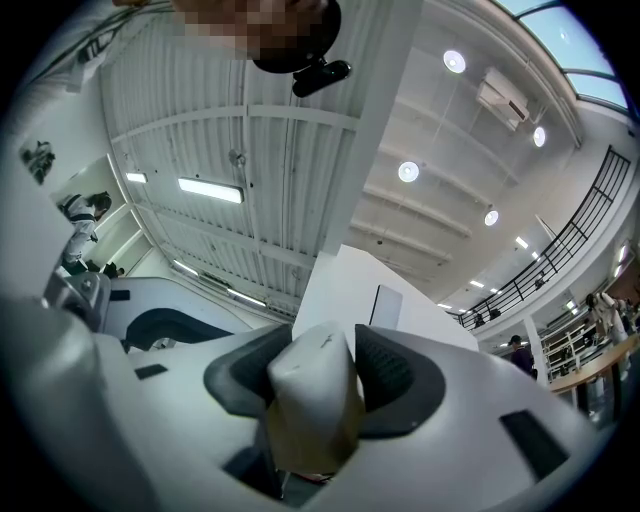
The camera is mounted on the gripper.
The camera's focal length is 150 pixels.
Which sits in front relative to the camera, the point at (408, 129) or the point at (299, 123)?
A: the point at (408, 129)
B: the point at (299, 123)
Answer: B
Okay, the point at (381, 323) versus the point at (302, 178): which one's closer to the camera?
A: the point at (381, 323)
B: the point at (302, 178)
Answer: A
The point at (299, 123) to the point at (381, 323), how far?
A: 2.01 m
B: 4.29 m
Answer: A
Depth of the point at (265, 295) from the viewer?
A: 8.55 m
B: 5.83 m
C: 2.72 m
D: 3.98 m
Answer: D
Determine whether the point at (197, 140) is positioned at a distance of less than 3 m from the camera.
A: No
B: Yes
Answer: B
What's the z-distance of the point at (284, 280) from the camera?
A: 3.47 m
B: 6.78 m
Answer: A
